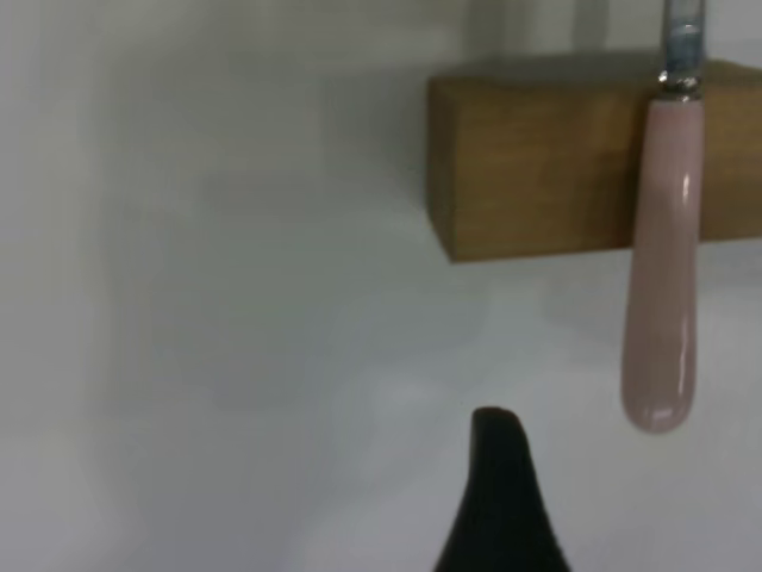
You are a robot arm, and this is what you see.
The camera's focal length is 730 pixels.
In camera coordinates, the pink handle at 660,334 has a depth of 0.132 meters.
